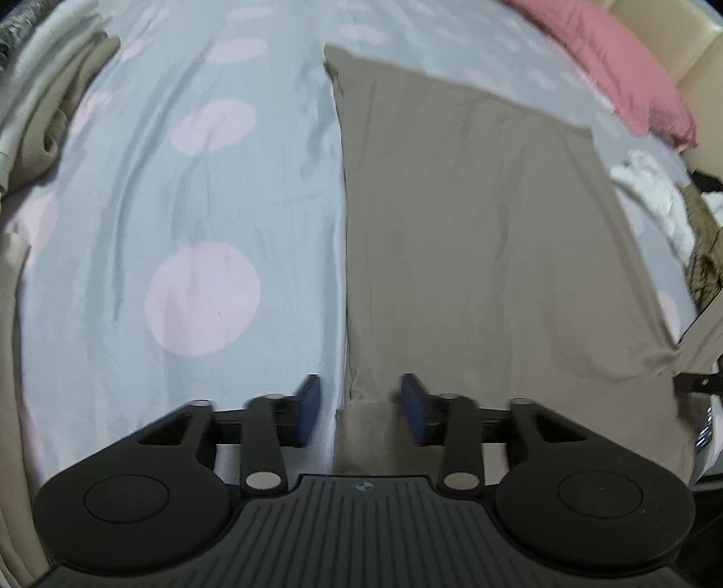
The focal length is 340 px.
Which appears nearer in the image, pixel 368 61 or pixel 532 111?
pixel 368 61

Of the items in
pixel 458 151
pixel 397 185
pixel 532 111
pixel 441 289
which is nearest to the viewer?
pixel 441 289

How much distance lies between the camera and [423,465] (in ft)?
0.53

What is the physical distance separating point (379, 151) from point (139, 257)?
0.20 m

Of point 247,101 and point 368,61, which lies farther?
point 368,61

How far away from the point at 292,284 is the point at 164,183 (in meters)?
0.13

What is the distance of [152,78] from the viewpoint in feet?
0.81

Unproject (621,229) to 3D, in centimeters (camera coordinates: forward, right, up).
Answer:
(31.5, 31.1, 8.4)

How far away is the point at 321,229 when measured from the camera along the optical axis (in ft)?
0.71

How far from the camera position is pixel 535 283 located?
245 millimetres

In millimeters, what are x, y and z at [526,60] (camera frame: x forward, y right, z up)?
(493, 324, 479)

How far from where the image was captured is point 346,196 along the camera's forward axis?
0.758ft

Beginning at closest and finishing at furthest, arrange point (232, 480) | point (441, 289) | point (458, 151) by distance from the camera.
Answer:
point (232, 480)
point (441, 289)
point (458, 151)

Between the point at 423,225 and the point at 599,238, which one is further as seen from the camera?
the point at 599,238

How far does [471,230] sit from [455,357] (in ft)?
0.34

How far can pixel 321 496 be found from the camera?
5.5 cm

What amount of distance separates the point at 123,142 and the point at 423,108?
0.29 m

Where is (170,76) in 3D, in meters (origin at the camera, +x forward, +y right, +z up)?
(0.250, -0.204, 0.232)

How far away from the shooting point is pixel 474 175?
0.906 ft

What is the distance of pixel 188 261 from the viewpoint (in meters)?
0.19

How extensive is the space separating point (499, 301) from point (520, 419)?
160 millimetres

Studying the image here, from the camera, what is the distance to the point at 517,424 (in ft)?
0.26

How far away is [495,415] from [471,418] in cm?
1.1
